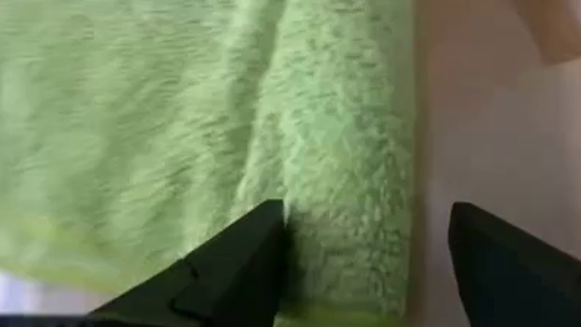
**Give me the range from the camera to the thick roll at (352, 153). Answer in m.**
I'd estimate 0.100 m.

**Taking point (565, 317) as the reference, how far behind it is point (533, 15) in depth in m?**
Just about 0.055 m.

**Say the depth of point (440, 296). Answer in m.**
Estimated at 0.106 m.

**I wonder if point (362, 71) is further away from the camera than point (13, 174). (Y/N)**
N

